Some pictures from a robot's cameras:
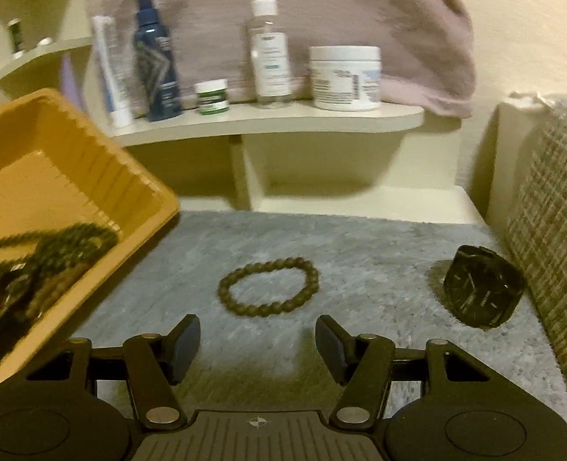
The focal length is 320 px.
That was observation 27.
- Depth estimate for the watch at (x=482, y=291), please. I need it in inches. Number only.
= 6.8
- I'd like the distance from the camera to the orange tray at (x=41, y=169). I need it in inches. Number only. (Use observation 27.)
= 11.0
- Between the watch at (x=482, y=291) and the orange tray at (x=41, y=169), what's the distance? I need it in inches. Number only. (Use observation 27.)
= 16.3
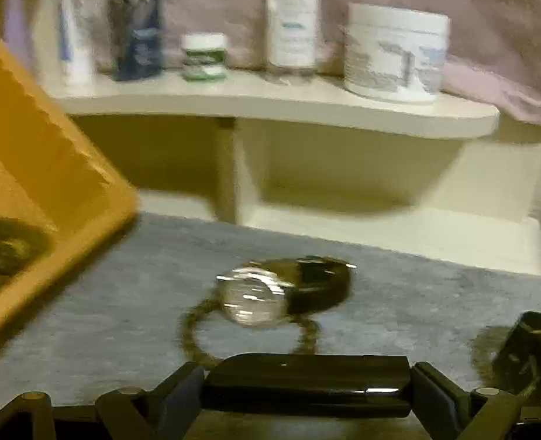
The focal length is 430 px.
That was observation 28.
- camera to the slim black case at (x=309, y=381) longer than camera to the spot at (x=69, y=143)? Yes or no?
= no
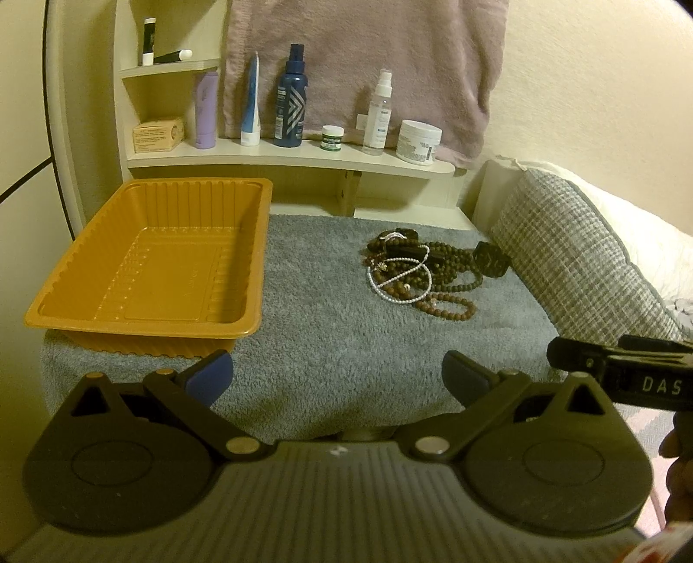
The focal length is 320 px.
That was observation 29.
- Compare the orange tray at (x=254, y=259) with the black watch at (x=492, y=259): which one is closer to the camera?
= orange tray
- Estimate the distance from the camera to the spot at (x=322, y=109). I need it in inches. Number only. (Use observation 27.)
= 10.9
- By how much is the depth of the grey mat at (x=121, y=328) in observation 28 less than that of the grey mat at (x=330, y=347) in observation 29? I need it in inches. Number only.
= 3.0
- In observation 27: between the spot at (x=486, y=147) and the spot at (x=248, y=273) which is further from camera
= spot at (x=486, y=147)
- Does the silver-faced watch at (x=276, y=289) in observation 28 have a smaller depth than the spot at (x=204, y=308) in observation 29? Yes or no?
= yes
